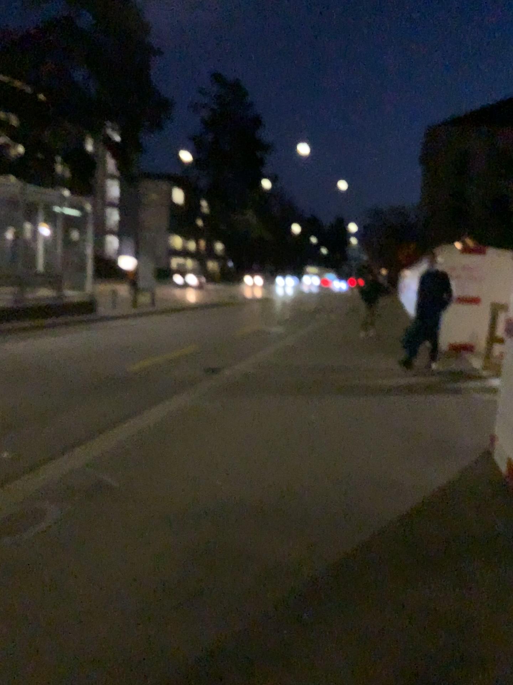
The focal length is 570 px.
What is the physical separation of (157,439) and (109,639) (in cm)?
260

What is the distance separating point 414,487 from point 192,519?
155 centimetres

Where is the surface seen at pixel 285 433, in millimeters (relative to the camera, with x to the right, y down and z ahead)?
(264, 853, 4984)

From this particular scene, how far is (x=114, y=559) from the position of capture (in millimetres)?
2650

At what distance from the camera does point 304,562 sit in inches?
107

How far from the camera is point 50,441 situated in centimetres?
456

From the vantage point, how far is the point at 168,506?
3297mm

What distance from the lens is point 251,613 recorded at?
228 centimetres

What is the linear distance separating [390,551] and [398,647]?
779 mm

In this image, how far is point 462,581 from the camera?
2.61 m

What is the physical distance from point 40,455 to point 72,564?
1.78 metres

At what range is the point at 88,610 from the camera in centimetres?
225

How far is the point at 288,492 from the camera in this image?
3.61 metres

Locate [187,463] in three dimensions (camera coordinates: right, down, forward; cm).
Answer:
(-48, 90, 407)

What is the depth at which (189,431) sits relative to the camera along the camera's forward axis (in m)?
4.93

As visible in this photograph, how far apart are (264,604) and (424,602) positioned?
0.68 metres

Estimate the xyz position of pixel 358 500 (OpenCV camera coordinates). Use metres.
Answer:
(0.63, 1.01, 3.53)
